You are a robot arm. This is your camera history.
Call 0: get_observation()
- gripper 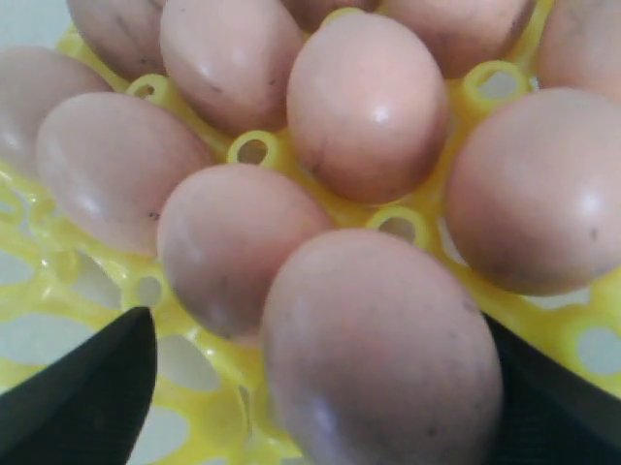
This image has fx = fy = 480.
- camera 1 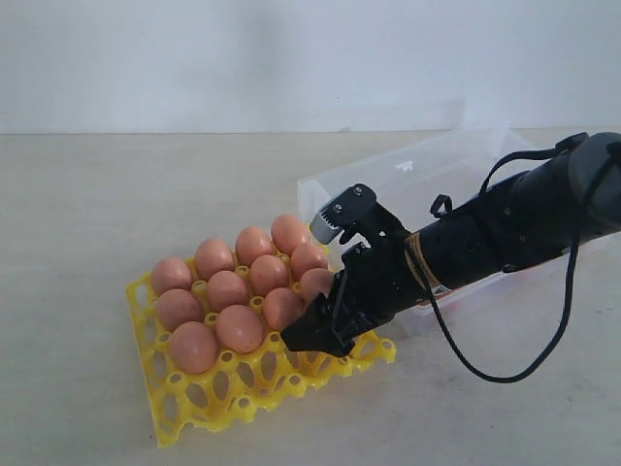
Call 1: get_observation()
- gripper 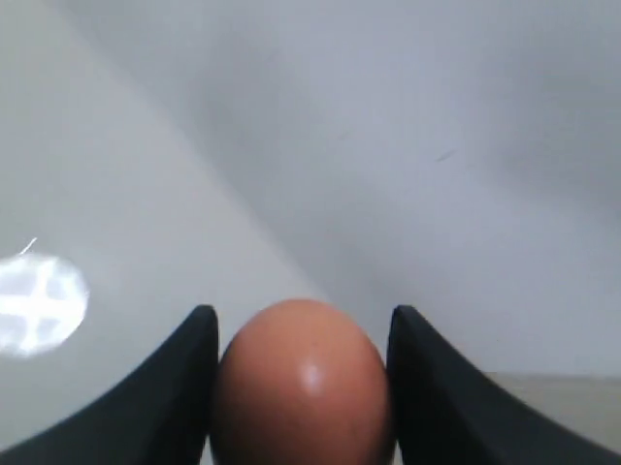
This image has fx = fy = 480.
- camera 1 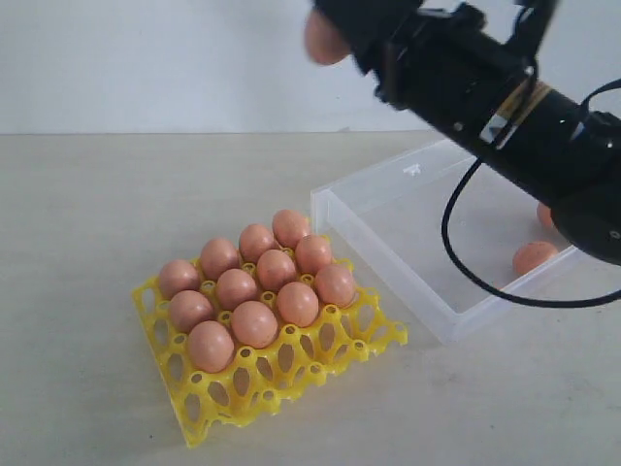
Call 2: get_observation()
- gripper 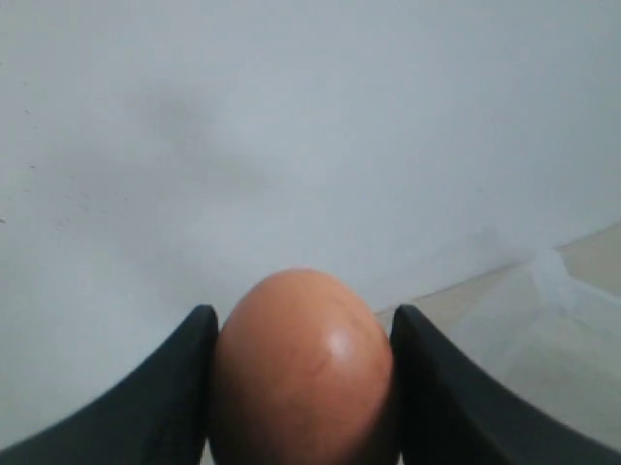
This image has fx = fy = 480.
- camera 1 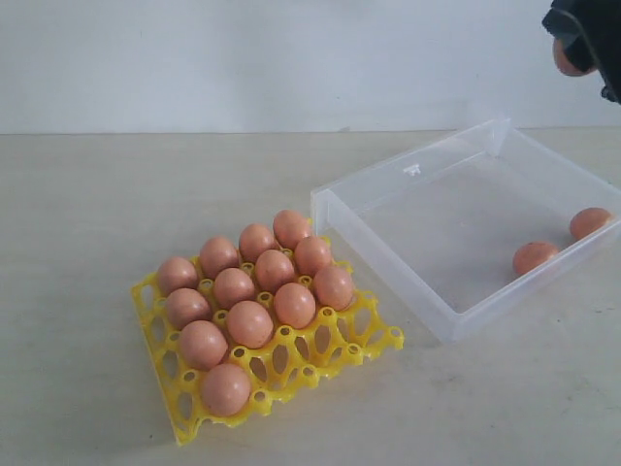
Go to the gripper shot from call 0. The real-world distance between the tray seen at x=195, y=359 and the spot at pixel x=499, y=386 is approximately 8.4 cm.
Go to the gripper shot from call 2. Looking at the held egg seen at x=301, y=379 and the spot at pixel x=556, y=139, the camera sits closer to the held egg seen at x=301, y=379.
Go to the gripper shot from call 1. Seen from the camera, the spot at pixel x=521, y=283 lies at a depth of 53.8 cm.
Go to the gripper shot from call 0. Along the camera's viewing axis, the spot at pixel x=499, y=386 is 8.5 cm out.
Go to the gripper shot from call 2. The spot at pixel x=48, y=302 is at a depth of 59.2 cm.
